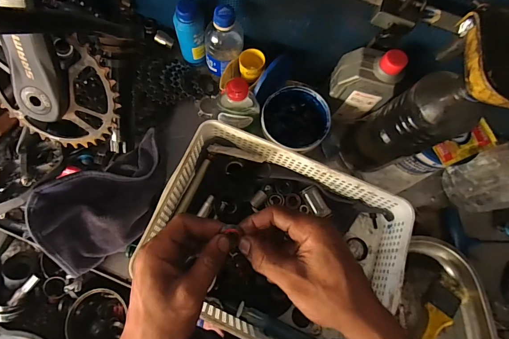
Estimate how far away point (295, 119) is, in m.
0.501
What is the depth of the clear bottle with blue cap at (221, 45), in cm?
54.3
